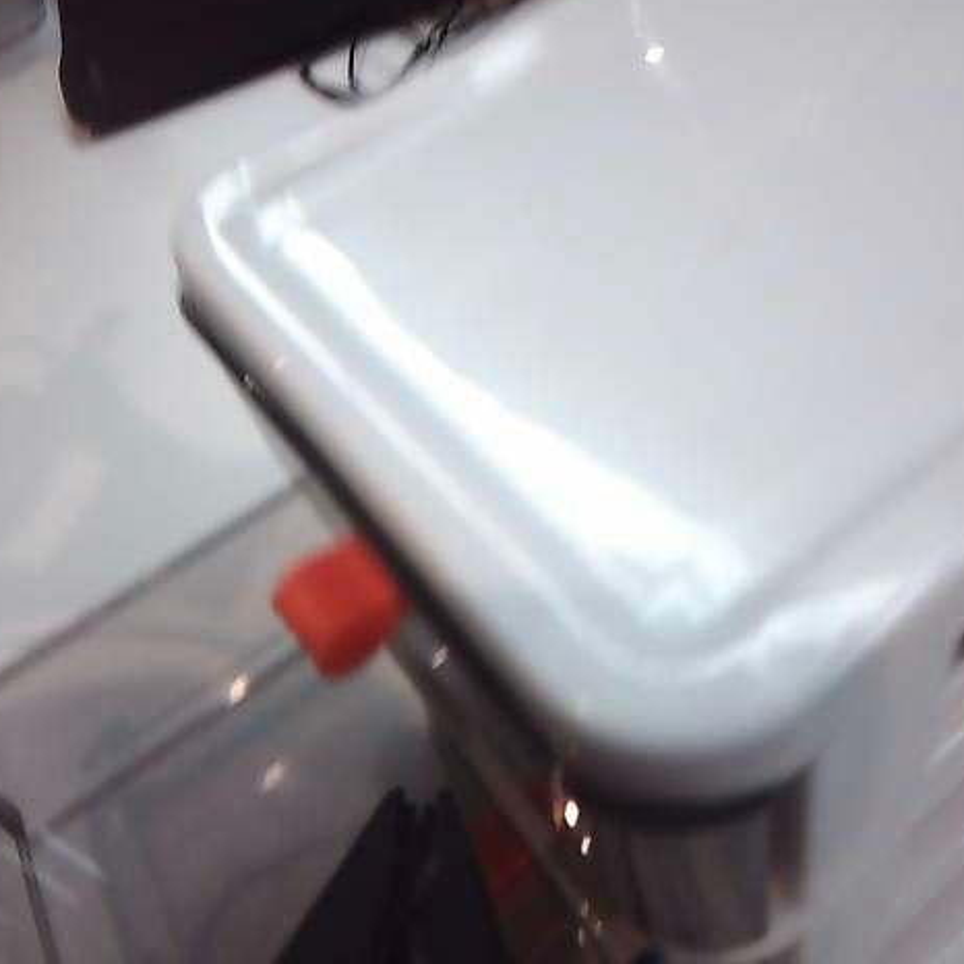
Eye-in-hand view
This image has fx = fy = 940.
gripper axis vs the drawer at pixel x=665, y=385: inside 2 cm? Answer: No.
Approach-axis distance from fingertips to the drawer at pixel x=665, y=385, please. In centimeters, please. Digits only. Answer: 3.5
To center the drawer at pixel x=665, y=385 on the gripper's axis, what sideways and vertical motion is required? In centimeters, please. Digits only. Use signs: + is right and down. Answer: 2.6, -3.3
